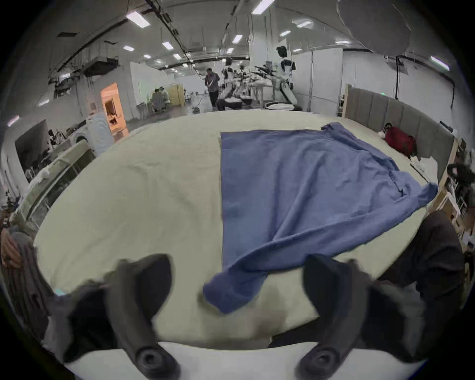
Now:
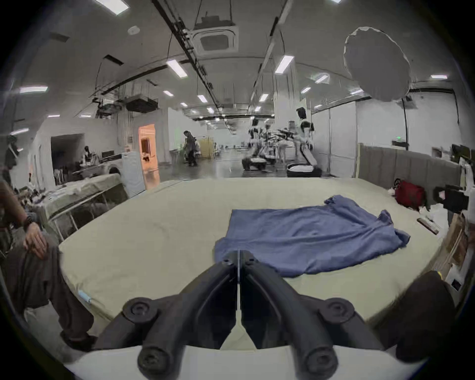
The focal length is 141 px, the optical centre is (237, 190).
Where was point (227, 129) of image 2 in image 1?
[197, 74]
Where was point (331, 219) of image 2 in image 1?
[335, 143]
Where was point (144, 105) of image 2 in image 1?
[103, 67]
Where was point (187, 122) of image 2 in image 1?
[152, 73]
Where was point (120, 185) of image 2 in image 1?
[89, 151]
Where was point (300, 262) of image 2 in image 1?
[326, 179]
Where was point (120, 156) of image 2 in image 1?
[84, 121]
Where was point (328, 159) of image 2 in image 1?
[308, 101]
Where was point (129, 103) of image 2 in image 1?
[87, 69]
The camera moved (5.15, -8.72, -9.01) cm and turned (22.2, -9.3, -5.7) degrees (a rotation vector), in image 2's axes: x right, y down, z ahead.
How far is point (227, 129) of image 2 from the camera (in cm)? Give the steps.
In image 1: (197, 74)
Lens distortion: too large to triangulate
Depth ≈ 725.0 cm
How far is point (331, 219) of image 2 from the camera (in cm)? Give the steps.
In image 1: (335, 143)
Lens distortion: too large to triangulate
Depth ≈ 45.3 cm
